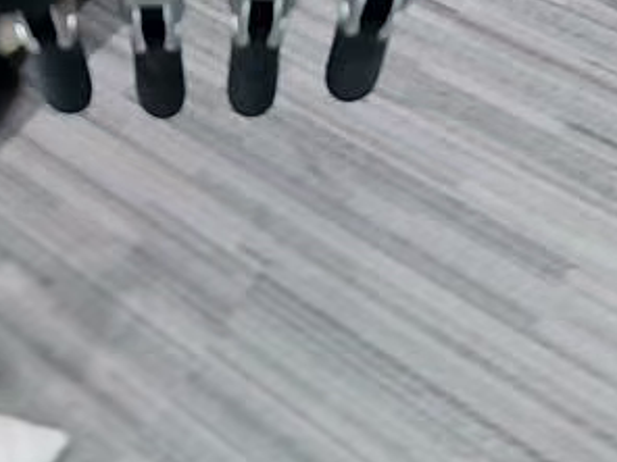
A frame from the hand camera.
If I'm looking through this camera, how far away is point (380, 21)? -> 0.14 meters
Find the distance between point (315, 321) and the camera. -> 0.64 meters
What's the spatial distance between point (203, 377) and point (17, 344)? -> 0.19 meters
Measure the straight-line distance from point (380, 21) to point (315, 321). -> 0.51 meters
